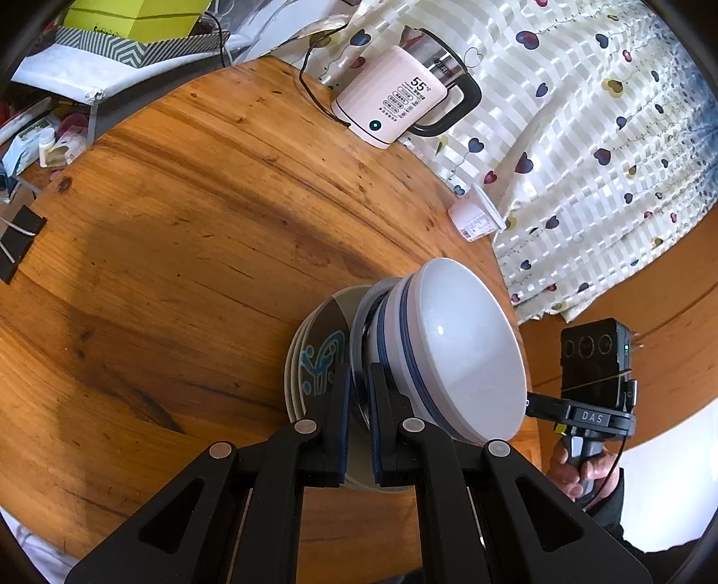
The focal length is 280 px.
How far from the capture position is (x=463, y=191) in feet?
2.479

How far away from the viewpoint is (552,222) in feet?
2.677

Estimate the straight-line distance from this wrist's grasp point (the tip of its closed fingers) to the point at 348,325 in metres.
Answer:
0.051

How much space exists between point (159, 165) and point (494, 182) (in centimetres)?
83.1

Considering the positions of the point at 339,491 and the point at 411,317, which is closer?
the point at 411,317

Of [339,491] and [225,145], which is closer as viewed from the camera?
[339,491]

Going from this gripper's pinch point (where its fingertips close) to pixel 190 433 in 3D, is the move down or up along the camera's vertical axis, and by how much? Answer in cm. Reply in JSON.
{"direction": "down", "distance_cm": 3.5}

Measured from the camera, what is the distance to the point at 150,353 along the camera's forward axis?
0.384 feet

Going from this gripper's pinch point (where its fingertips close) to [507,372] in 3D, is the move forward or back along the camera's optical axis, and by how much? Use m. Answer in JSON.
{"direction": "forward", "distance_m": 0.025}

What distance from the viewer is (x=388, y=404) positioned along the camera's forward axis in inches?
3.66

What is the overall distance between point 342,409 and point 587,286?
1.218 metres

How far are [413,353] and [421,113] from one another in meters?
0.483

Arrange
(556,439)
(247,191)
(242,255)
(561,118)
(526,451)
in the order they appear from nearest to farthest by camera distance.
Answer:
(242,255) → (247,191) → (526,451) → (561,118) → (556,439)

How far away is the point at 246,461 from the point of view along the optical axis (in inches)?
2.57

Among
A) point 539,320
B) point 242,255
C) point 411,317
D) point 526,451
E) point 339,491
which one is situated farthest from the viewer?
point 539,320

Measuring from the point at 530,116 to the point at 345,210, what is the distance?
2.200 ft

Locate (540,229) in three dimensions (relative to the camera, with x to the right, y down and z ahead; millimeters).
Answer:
(696, -271, 855)

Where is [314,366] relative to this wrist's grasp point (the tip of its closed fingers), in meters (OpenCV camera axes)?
(-0.023, 0.001, 0.017)

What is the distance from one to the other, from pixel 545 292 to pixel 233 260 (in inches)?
47.16

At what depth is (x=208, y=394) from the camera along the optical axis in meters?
0.131

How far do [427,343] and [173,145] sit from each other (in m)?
0.250

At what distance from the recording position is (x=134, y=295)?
12.1cm

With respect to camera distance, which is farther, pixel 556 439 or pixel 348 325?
pixel 556 439

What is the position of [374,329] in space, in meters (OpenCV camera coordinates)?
(0.008, 0.014, 0.134)

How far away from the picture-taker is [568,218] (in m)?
0.779

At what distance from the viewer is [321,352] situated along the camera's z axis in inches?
6.07

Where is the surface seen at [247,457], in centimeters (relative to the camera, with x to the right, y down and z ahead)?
(-3.2, 4.6, 6.7)
